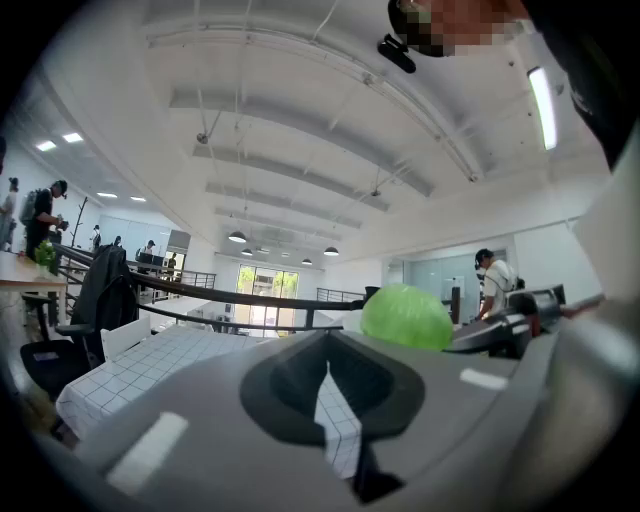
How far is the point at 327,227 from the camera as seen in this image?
5.608 m

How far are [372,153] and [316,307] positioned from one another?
2.884m

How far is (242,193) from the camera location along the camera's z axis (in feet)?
12.925

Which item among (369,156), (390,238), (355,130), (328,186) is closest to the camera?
(355,130)

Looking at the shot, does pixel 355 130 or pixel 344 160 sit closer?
pixel 355 130

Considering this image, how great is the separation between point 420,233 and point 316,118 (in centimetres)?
351.0

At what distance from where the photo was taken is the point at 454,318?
2266 mm

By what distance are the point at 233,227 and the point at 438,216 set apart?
272.66 inches

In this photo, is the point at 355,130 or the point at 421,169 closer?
the point at 355,130

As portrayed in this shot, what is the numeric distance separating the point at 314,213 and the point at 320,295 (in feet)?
10.977

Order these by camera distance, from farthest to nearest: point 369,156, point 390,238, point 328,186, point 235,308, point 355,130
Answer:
point 235,308 > point 390,238 > point 328,186 > point 369,156 > point 355,130

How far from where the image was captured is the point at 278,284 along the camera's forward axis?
5.775 m

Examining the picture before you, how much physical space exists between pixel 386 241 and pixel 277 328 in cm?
425.6

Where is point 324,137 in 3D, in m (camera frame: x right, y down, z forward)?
(0.028, -1.979, 2.132)

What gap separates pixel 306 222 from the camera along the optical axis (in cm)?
537.7

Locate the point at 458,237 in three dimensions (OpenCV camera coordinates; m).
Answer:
(2.999, -0.415, 2.665)

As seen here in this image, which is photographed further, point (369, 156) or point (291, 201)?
point (291, 201)

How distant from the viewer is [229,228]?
5.593 m

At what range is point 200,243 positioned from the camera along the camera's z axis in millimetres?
4481

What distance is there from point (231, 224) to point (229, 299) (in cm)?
555.9

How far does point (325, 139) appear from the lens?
2.144 meters

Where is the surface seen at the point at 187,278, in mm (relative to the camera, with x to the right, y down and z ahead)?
(-4214, 696, 3755)

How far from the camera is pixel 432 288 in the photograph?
441.9 cm
